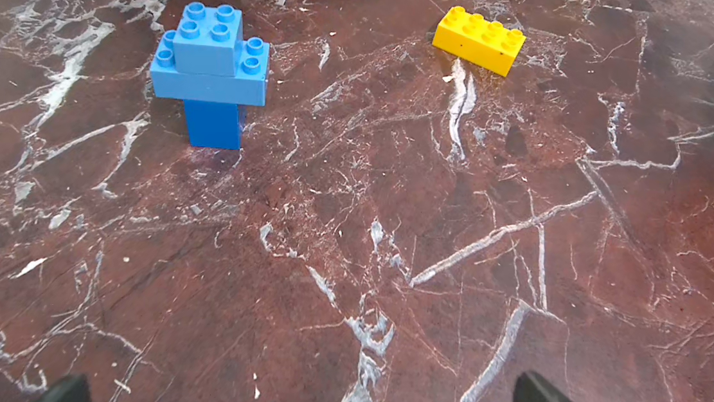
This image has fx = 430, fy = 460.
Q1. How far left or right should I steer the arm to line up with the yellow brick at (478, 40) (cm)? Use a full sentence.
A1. The left/right displacement of the yellow brick at (478, 40) relative to the tool tip is 14.4 cm right.

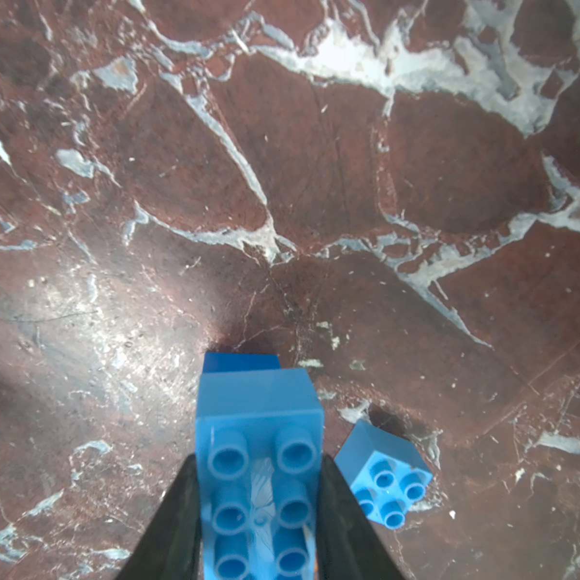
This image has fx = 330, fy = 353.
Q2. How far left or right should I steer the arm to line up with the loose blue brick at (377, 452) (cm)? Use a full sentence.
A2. The left/right displacement of the loose blue brick at (377, 452) relative to the tool tip is 5.1 cm right.

